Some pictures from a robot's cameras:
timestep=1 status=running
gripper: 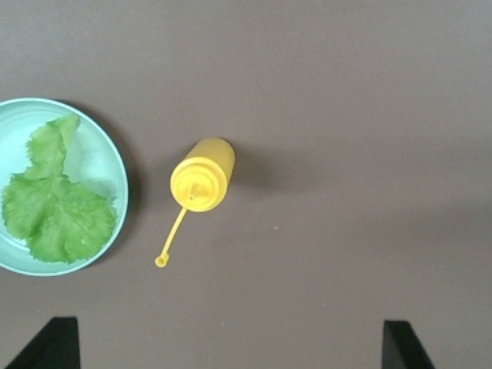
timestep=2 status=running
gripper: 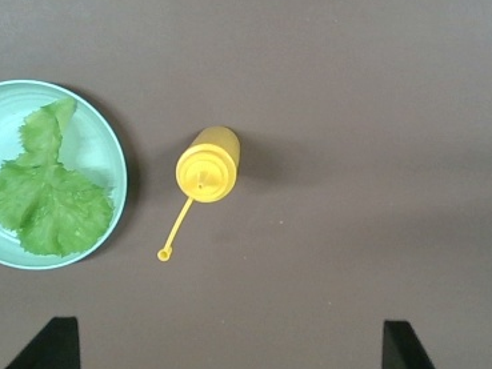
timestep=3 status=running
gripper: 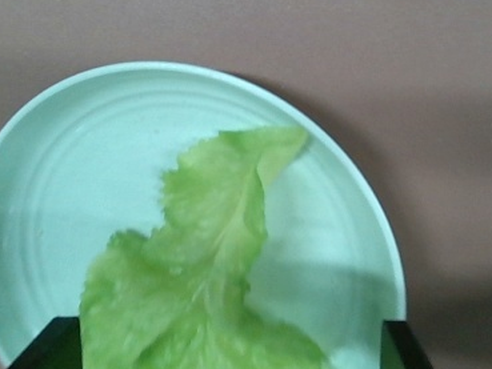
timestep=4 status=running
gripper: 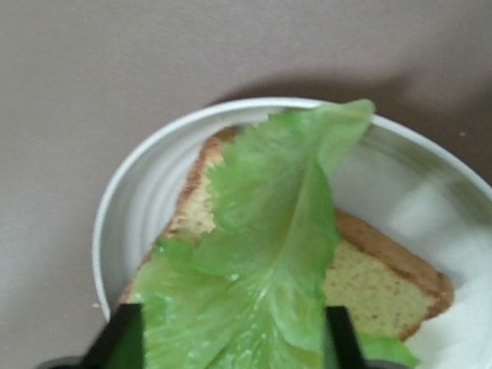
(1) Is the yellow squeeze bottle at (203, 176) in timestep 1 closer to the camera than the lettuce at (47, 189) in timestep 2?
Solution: Yes.
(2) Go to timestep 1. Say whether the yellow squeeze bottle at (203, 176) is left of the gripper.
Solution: Yes.
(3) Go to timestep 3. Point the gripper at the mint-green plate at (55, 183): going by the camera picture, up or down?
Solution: Up.
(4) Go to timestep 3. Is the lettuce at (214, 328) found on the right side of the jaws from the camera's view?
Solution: No.
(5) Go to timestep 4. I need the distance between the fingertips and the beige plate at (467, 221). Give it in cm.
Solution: 9.6 cm.
